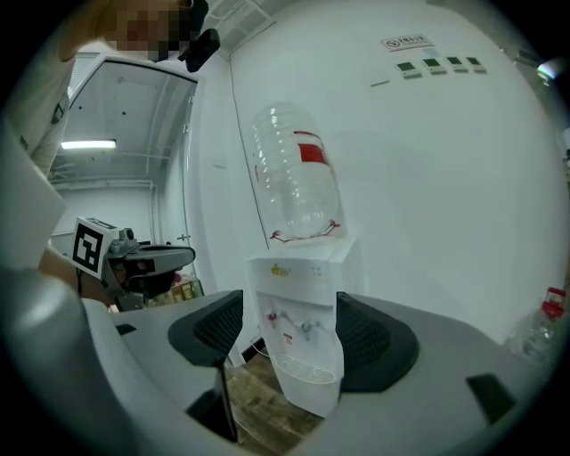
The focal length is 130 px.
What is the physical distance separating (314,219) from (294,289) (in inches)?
7.54

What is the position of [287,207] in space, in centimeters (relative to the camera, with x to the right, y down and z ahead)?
(0.6, -5.8, 38.3)

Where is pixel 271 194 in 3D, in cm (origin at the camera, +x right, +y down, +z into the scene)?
(-4.2, -10.0, 40.2)

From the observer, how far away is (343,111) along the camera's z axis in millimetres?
431

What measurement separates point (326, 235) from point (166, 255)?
366 mm

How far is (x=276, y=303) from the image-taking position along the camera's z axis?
1.237 feet

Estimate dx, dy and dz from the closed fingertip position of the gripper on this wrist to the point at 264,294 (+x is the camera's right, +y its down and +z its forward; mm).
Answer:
(-58, 156, 287)

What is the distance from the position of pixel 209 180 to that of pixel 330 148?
0.750 meters

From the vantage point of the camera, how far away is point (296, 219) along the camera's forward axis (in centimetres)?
37.9

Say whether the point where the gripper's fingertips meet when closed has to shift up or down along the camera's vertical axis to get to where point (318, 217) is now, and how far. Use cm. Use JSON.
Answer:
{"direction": "up", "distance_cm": 8.0}

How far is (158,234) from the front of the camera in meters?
3.110

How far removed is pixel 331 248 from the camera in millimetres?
314

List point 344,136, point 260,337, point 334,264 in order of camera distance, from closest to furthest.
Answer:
point 334,264
point 344,136
point 260,337

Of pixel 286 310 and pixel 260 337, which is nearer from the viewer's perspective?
pixel 286 310

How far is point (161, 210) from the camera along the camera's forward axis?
125.55 inches

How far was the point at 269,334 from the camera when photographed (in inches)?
15.66

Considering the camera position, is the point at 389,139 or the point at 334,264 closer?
the point at 334,264

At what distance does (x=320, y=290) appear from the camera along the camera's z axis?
0.256 m

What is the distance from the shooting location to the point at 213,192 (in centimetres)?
81.1

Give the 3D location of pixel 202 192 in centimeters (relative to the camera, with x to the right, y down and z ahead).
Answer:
(-51.7, -21.7, 75.9)

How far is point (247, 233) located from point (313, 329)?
2.101 feet

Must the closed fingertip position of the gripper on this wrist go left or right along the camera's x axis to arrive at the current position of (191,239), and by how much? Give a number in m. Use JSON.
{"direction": "left", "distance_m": 0.531}

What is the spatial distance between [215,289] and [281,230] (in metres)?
0.645

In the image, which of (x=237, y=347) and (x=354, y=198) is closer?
(x=354, y=198)

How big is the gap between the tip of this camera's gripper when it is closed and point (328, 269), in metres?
0.166

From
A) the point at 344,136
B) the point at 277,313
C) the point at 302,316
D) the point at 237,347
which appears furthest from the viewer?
the point at 237,347

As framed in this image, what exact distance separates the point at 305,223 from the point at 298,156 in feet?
0.591
